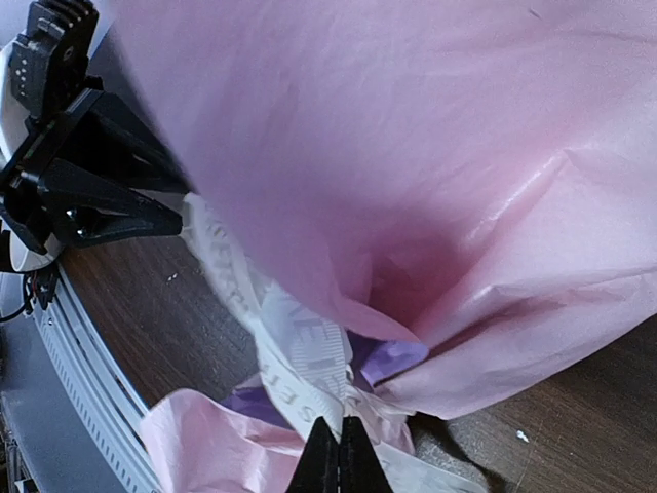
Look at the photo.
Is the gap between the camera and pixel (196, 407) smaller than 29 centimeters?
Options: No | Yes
Yes

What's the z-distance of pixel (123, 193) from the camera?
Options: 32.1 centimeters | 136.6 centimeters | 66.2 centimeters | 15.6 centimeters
15.6 centimeters

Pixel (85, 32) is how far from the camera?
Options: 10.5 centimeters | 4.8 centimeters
10.5 centimeters

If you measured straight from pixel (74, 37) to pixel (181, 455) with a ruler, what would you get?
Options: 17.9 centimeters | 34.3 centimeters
17.9 centimeters

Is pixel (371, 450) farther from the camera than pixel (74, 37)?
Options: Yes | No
No

